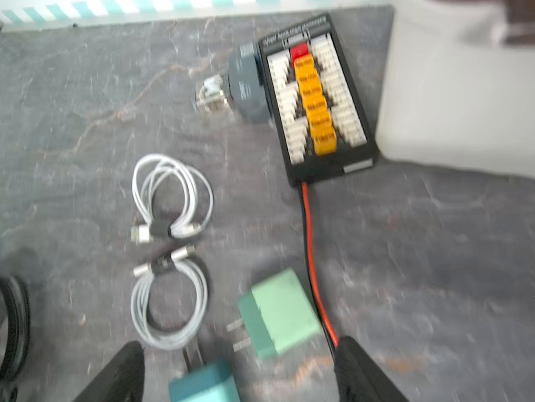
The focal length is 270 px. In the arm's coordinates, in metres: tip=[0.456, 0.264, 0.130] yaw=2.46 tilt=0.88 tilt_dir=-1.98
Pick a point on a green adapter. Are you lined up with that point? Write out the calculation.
Green adapter: at (276, 310)
Spot straight below the gripper: (280, 344)
Error right in the image ≈ -0.002 m
Error up in the image ≈ 0.019 m
Image right, in the arm's axes = (cos(yaw), sin(yaw)) = (cos(2.46), sin(2.46)) = (-0.777, 0.630)
Image up, in the arm's axes = (-sin(yaw), cos(yaw)) = (-0.630, -0.777)
Move = error right · image right + error up · image up = -0.002 · (-0.777, 0.630) + 0.019 · (-0.630, -0.777) = (-0.010, -0.016) m
Target = tip + move = (0.456, 0.264) + (-0.010, -0.016) = (0.446, 0.248) m
Length of the move = √((-0.010)² + (-0.016)²) = 0.019 m
Lined up (within 0.02 m)? 0.019 < 0.02, so yes
